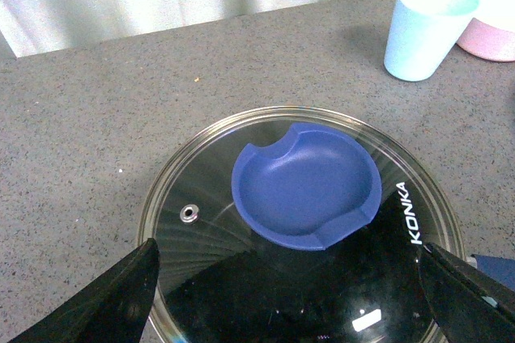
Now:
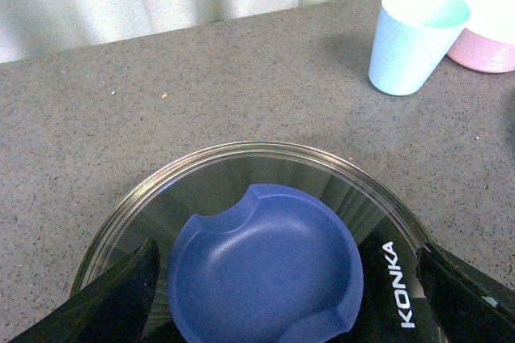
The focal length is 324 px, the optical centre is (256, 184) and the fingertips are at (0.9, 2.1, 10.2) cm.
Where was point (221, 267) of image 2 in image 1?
[270, 181]
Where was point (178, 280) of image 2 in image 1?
[240, 190]
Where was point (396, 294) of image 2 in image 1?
[407, 219]
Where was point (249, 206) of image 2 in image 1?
[291, 139]
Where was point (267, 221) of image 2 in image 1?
[304, 151]
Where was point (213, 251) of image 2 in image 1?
[265, 170]
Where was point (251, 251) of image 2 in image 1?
[293, 171]
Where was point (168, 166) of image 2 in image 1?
[212, 125]
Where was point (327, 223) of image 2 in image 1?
[353, 151]
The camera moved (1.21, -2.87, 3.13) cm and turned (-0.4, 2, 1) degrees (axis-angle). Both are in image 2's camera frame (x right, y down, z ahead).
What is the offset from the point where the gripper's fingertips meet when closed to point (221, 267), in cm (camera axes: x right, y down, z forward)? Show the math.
Match in image 1: (270, 181)
Lens distortion: small
With the camera's turn undone = (270, 181) rotated by (0.4, -2, -1) degrees = (259, 179)
Parallax in y = 179 - 267 = -88 px
Pixels from centre = 179 - 184 = -5 px
Depth = (focal length × move down - pixels from centre × move ahead) / parallax = (324 × (-2.87) - (-5) × 3.13) / (-88) = (-929.88 - (-15.65)) / (-88) = -914.23 / (-88) = 10.4 cm
Right of the camera = (x - centre x) × depth / focal length = (221 - 256) × 10.4 / 324 = -1.1 cm
Down from the camera = (y - centre y) × depth / focal length = (267 - 184) × 10.4 / 324 = 2.7 cm
From the fingertips = (right, down, depth) - fingertips = (-1.1, 2.7, 10.4) - (0.9, 2.1, 10.2) = (-2.0, 0.6, 0.2) cm
If I closed now, would that point be between the fingertips? yes
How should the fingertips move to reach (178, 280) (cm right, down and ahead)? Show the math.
Match in image 1: (240, 190)
Lens distortion: small
With the camera's turn undone = (240, 190) rotated by (0.4, -2, -1) degrees = (229, 188)
Parallax in y = 188 - 280 = -92 px
Pixels from centre = 188 - 184 = 4 px
Depth = (focal length × move down - pixels from centre × move ahead) / parallax = (324 × (-2.87) - 4 × 3.13) / (-92) = (-929.88 - 12.52) / (-92) = -942.4 / (-92) = 10.2 cm
Right of the camera = (x - centre x) × depth / focal length = (178 - 256) × 10.2 / 324 = -2.5 cm
Down from the camera = (y - centre y) × depth / focal length = (280 - 184) × 10.2 / 324 = 3.0 cm
From the fingertips = (right, down, depth) - fingertips = (-2.5, 3.0, 10.2) - (0.9, 2.1, 10.2) = (-3.4, 0.9, 0.0) cm
If I closed now, would that point be between the fingertips? maybe
